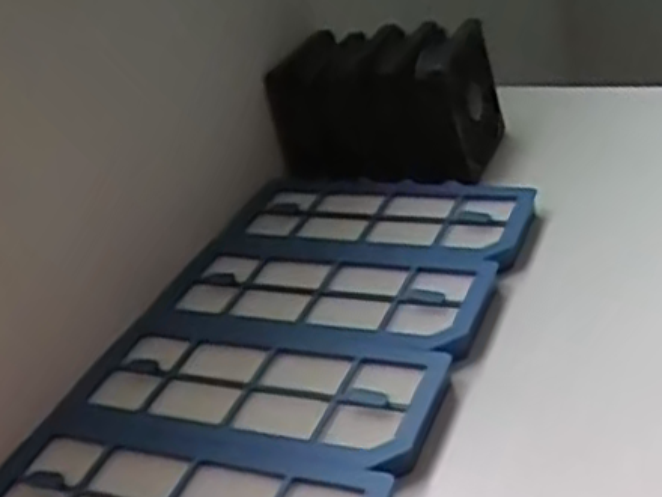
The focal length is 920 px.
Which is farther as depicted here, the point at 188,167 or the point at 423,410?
the point at 188,167

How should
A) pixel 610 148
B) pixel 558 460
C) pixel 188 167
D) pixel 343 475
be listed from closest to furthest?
1. pixel 343 475
2. pixel 188 167
3. pixel 610 148
4. pixel 558 460

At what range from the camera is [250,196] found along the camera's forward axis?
0.722 meters

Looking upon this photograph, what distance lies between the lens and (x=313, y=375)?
0.510 metres

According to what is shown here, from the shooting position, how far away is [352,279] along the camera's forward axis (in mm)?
578

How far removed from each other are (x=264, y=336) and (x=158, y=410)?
7.5 cm

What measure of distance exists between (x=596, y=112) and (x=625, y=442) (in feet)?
1.709

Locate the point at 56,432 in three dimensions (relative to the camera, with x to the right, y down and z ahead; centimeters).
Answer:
(-14.8, 9.9, 50.4)

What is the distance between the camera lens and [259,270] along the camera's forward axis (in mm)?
617

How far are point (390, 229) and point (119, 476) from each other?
0.839 feet

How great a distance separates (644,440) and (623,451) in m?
0.030

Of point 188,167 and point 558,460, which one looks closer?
point 188,167

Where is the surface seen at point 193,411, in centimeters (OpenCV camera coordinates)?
(-7.6, 9.0, 51.0)

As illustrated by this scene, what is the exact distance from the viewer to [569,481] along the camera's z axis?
42.75 inches

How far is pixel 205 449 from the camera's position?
18.58 inches

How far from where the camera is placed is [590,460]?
3.628 feet

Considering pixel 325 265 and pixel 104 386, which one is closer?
pixel 104 386

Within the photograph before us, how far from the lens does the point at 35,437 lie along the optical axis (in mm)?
498

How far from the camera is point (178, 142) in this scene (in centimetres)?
69.5

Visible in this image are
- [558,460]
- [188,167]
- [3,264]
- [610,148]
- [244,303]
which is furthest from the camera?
[558,460]

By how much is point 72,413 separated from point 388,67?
330 millimetres

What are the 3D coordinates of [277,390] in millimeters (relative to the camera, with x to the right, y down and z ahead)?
(-29, 78, 508)
